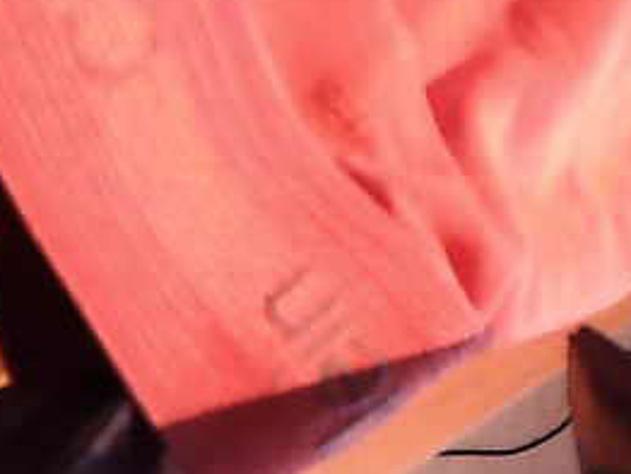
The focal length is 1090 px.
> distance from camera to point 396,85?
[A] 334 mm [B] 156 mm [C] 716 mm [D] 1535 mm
[B]
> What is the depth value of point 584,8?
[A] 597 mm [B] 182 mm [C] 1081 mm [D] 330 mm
[B]
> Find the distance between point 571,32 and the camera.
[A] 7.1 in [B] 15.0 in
[A]
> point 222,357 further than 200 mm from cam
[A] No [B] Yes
[A]
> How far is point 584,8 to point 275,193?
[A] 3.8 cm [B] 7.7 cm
[B]
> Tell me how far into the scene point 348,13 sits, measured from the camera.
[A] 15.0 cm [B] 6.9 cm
[A]
